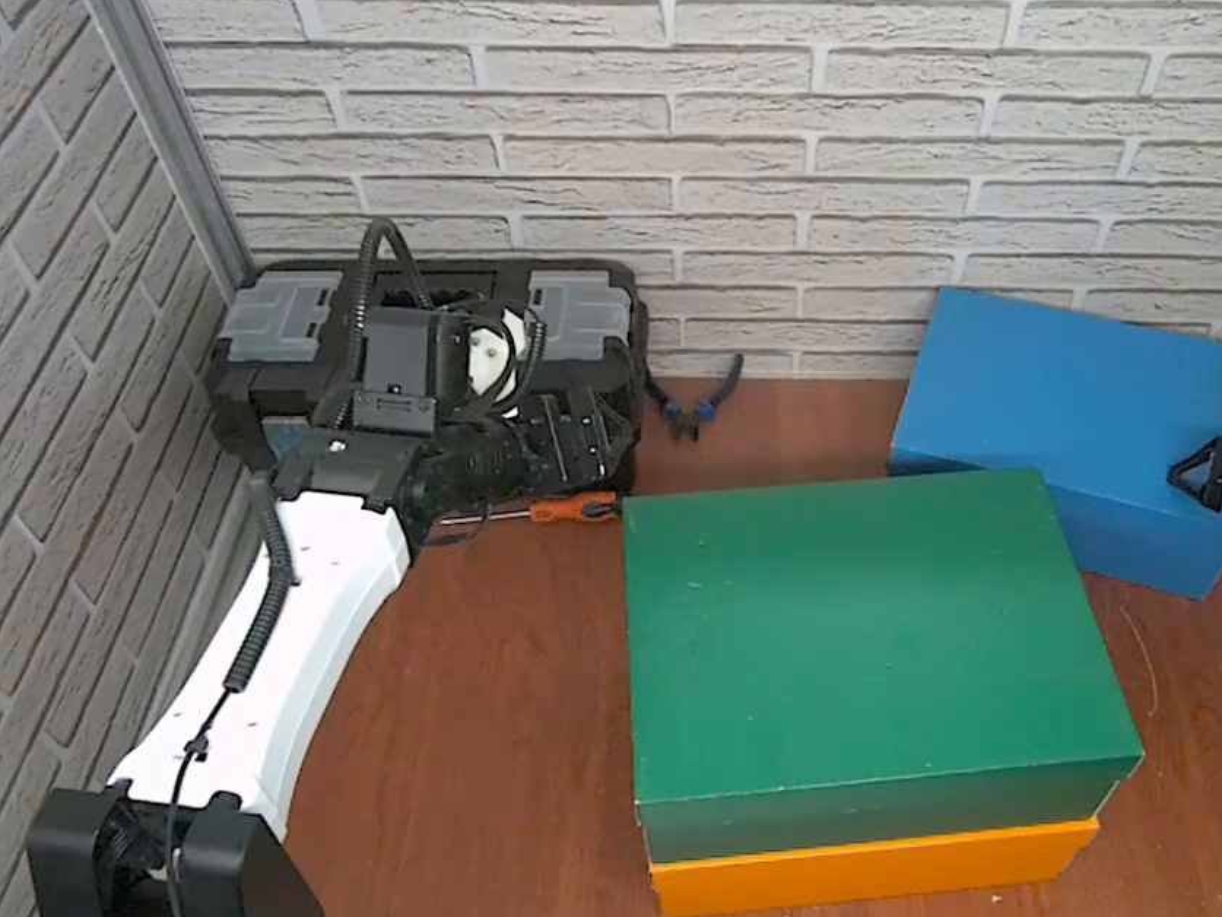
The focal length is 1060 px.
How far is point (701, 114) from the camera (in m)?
1.017
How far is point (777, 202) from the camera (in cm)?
109.2
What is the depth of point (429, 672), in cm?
99.5
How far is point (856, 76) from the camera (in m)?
0.985
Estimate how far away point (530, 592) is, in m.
1.054
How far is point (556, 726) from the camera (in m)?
0.959
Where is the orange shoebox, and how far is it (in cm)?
(688, 885), 78.3 cm
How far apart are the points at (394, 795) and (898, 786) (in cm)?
47.1
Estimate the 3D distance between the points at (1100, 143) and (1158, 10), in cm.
13.5
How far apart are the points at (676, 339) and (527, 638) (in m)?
0.403
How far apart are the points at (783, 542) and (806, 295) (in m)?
0.468
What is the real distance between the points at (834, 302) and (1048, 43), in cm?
35.0
